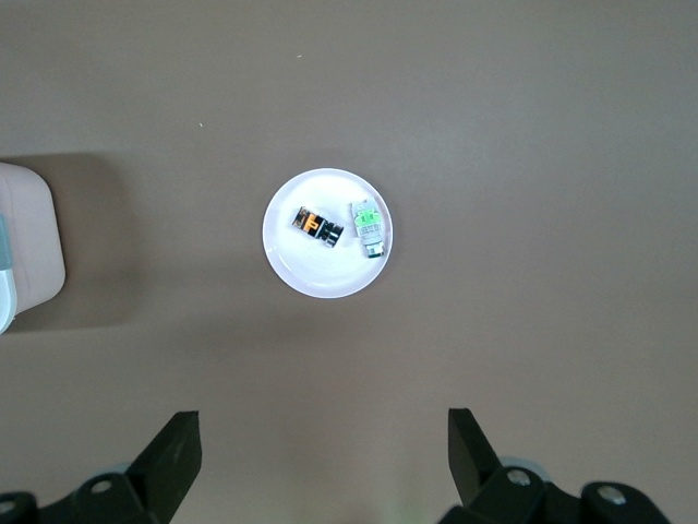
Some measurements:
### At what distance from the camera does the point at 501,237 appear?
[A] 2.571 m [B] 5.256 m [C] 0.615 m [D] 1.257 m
C

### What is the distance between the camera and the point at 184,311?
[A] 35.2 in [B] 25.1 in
B

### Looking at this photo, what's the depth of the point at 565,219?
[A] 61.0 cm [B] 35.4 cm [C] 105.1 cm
A

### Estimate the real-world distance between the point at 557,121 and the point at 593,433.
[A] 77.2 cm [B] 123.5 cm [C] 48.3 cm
C

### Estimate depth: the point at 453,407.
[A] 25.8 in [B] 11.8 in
A

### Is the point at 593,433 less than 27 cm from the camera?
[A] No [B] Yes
A

